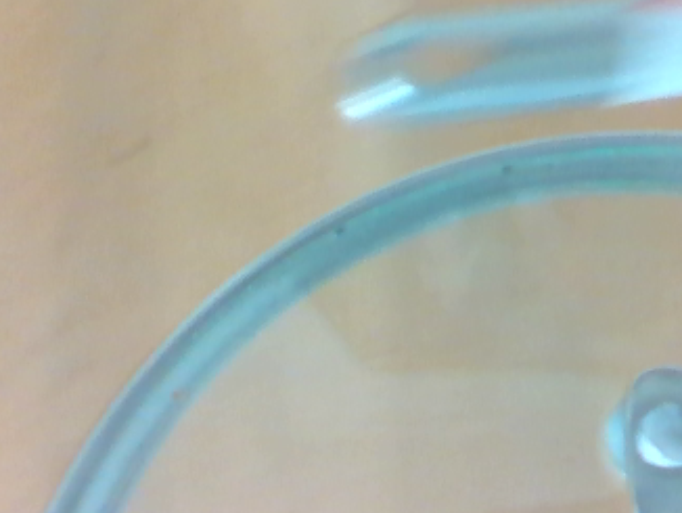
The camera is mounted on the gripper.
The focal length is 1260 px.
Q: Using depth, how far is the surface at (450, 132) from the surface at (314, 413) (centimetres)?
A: roughly 9.3 centimetres
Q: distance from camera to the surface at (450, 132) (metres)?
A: roughly 0.382 metres
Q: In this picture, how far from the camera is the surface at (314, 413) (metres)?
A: roughly 0.373 metres
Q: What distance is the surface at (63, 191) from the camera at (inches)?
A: roughly 15.2 inches
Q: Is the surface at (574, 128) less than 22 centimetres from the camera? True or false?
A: false
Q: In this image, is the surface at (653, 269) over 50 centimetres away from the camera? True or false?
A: false
